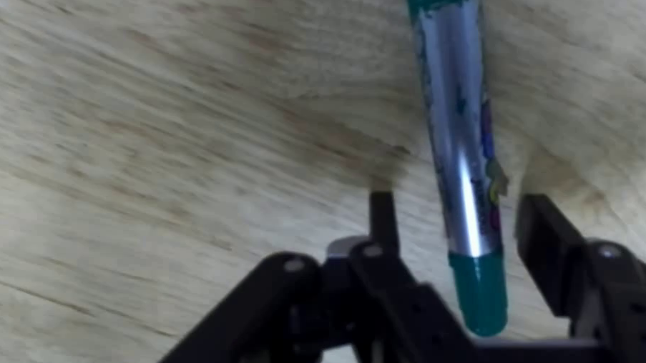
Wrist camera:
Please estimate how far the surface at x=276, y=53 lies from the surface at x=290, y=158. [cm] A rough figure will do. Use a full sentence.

The surface at x=276, y=53 and the surface at x=290, y=158 sit about 3 cm from each other.

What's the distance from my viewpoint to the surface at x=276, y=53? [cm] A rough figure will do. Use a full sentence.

The depth of the surface at x=276, y=53 is 16 cm.

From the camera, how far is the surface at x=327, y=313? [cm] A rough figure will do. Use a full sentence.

Seen from the camera, the surface at x=327, y=313 lies at a depth of 12 cm.

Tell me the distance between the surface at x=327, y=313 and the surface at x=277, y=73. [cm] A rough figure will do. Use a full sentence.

The surface at x=277, y=73 lies at a distance from the surface at x=327, y=313 of about 8 cm.

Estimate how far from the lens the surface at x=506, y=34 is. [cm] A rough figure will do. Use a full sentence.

From where the picture was taken, the surface at x=506, y=34 is about 15 cm away.

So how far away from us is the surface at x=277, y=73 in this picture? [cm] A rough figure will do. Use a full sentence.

The surface at x=277, y=73 lies at roughly 16 cm from the camera.

